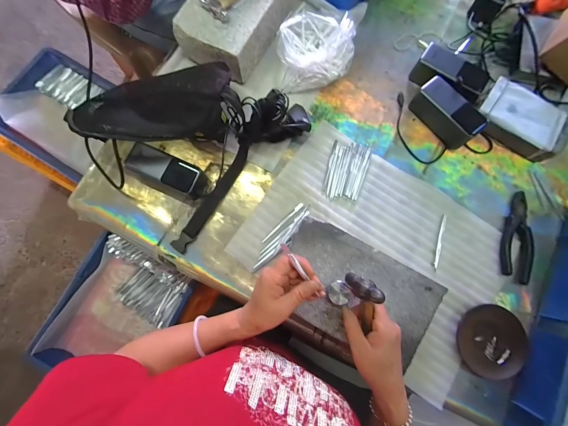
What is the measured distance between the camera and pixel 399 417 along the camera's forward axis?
0.319 meters

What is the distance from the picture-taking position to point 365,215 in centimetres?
47.9

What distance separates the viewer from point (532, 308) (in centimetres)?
46.2

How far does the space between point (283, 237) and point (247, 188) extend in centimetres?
11.9

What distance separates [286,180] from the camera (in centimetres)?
48.5

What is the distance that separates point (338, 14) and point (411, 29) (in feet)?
0.580

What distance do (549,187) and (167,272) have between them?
2.836 feet

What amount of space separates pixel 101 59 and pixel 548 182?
1660mm

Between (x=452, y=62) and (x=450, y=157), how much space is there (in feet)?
0.584

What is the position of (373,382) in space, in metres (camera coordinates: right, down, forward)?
(0.113, 0.215, 0.326)

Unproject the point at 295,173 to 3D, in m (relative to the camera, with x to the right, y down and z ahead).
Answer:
(0.022, -0.075, 0.488)

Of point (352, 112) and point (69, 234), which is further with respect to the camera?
point (69, 234)

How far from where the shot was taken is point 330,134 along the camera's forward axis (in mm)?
504

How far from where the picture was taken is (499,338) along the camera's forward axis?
0.434 meters

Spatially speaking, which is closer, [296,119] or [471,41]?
[296,119]

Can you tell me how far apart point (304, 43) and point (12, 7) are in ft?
5.429

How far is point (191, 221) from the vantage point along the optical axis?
1.519 feet

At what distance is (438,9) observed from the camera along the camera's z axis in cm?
57.7

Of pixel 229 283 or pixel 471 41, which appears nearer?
pixel 229 283

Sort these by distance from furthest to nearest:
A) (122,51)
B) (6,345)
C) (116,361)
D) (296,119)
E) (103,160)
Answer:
(6,345), (122,51), (103,160), (296,119), (116,361)

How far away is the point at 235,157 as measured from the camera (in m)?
0.499

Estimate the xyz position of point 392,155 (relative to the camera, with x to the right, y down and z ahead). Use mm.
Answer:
(215, -114, 506)

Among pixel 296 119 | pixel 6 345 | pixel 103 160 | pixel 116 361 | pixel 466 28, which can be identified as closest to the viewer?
pixel 116 361
